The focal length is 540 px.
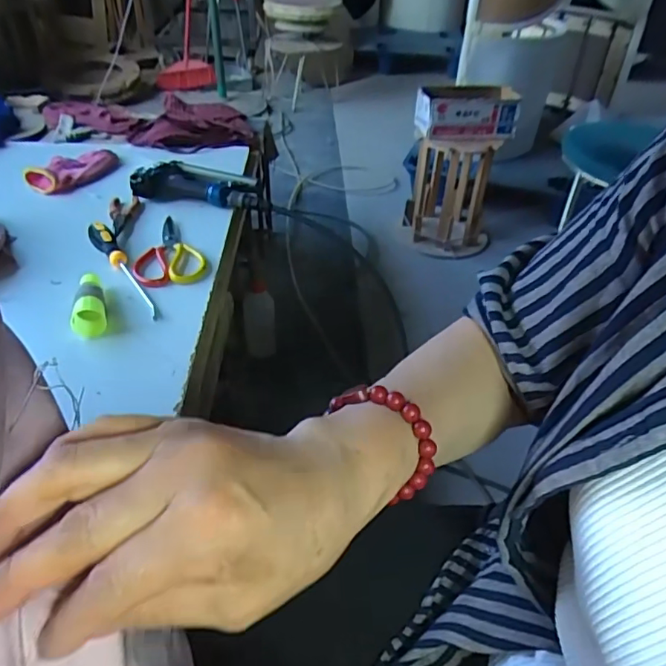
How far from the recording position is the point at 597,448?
230 millimetres

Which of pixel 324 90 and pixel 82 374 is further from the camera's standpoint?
pixel 324 90

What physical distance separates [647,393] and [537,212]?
1.562 m

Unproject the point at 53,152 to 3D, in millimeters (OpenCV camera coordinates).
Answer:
(-517, -334, 997)

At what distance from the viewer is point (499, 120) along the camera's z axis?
1309 millimetres

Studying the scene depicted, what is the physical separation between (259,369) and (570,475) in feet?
3.269

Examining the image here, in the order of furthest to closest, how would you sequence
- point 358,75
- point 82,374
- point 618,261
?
point 358,75 → point 82,374 → point 618,261

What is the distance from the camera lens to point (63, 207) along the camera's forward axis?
2.859 ft

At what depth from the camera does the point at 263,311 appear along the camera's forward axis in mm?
1171

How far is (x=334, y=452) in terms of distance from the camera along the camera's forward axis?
0.242m

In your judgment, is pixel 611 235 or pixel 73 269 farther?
pixel 73 269

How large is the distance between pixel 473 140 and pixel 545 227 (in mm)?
479

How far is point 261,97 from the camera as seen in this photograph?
6.572 feet

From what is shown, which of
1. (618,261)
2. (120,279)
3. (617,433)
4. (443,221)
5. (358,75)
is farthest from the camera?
(358,75)

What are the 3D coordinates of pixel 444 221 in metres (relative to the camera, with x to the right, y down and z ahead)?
(0.317, -0.319, 1.539)

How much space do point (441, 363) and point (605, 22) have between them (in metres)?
1.669

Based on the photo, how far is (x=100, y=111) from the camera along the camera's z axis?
3.719 ft

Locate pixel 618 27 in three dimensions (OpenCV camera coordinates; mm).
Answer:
(824, -884, 1561)

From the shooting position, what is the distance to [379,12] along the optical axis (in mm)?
2071

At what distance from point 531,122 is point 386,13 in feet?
2.869

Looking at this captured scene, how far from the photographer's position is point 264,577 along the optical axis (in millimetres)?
192

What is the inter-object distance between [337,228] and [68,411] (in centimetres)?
115.0

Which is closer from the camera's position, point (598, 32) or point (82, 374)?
point (82, 374)
